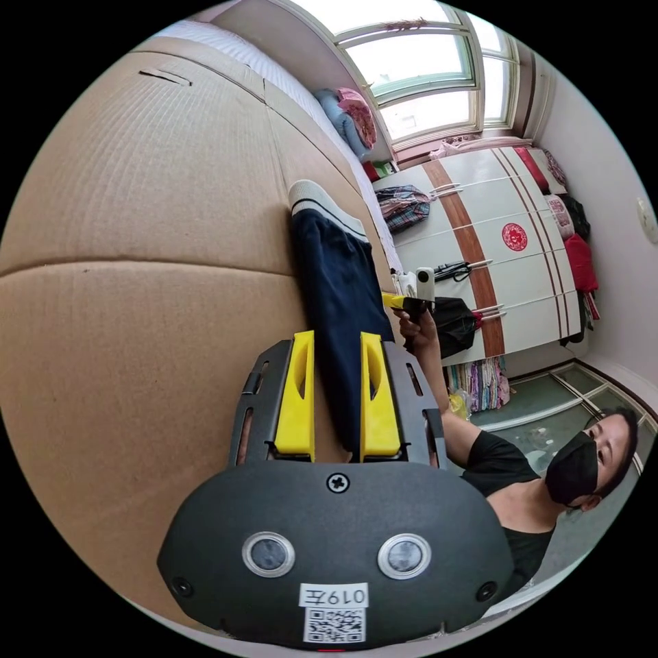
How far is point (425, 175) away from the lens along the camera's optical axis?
2169 mm

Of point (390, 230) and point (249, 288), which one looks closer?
point (249, 288)

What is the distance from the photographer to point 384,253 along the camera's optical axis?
1104mm

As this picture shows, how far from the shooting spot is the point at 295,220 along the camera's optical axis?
28.6 centimetres

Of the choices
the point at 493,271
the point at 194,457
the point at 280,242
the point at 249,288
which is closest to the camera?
the point at 194,457

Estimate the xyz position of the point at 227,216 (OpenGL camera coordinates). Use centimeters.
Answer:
(-13.3, 15.1, -19.8)

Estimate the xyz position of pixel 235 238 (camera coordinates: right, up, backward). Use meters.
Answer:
(-0.120, 0.119, -0.207)

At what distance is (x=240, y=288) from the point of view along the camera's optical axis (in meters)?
0.203

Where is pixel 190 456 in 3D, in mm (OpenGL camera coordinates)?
(-120, -103, -118)

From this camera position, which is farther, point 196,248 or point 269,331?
point 269,331

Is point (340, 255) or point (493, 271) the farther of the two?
point (493, 271)

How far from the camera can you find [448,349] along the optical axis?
90.32 inches

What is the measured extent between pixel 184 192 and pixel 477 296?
9.900 ft

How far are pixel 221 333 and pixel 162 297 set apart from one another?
0.066 meters

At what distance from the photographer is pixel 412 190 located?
2205 mm

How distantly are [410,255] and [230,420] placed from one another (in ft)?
9.902

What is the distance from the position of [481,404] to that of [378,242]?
2.846 meters

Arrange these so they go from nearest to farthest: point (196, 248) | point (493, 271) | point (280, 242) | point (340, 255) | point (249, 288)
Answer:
point (196, 248) → point (249, 288) → point (280, 242) → point (340, 255) → point (493, 271)

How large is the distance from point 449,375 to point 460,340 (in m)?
0.629

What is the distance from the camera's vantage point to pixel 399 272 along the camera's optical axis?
126.5 centimetres

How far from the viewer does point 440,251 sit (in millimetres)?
2365

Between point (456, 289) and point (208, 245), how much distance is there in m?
2.906

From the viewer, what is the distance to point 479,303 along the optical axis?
2.188m
